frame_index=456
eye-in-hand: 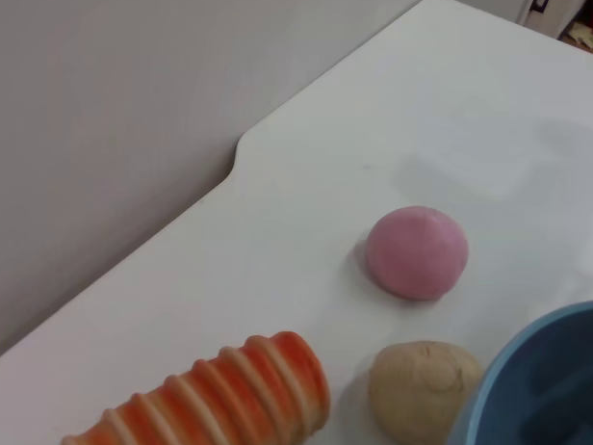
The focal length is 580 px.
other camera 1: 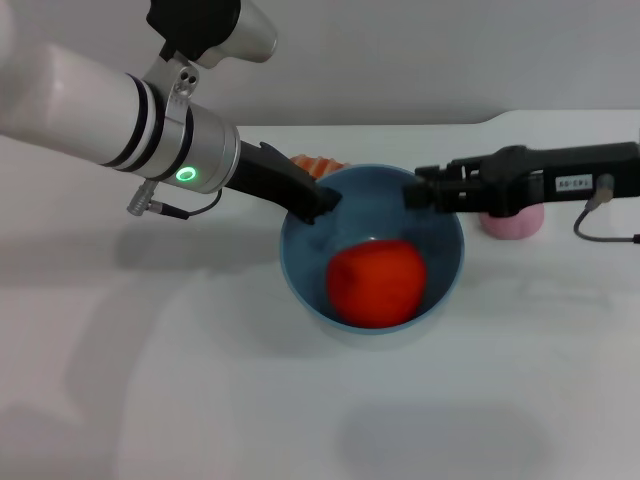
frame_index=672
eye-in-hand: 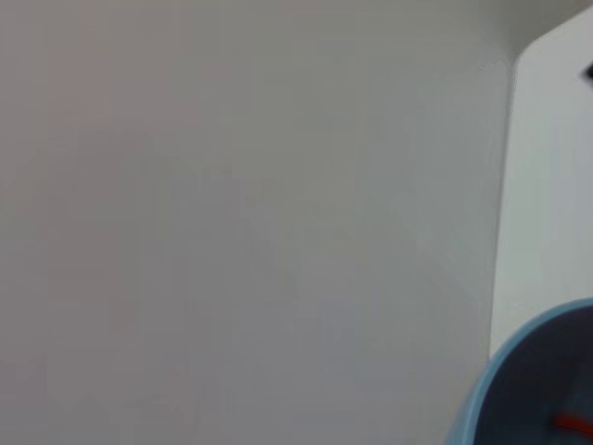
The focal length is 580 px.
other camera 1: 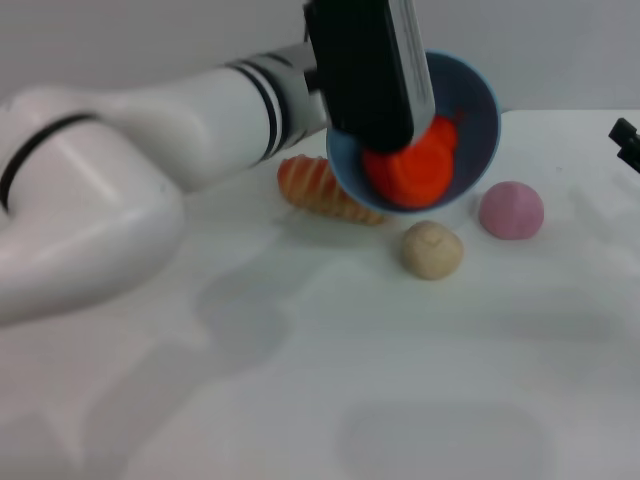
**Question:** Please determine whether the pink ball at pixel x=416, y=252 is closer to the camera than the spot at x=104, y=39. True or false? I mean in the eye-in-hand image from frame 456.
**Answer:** False.

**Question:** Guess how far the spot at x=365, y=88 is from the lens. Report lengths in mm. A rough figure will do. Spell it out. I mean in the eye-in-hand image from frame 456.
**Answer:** Five hundred fifty-four millimetres.

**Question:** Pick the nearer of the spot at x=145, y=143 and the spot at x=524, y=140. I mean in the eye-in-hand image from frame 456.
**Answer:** The spot at x=145, y=143.

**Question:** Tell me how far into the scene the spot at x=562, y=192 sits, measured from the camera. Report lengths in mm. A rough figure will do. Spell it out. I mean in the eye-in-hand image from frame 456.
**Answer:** Four hundred seventy-nine millimetres.

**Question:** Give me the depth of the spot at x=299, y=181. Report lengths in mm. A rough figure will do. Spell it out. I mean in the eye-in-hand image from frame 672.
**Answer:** Four hundred eighteen millimetres.

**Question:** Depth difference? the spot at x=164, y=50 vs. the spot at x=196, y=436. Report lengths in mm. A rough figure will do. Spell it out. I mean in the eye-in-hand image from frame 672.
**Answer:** Sixty-six millimetres.

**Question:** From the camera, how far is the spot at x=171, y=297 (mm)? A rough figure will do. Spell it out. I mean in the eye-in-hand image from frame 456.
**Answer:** Three hundred sixty-one millimetres.

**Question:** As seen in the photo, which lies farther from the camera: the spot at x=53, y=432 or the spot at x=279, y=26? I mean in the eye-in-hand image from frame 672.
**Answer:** The spot at x=279, y=26.

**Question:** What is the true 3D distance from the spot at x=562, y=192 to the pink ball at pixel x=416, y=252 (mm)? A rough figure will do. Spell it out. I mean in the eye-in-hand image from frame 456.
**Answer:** One hundred eighty-eight millimetres.

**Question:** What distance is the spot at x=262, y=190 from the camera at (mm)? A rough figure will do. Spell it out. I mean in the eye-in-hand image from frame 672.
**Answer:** Three hundred ninety-four millimetres.

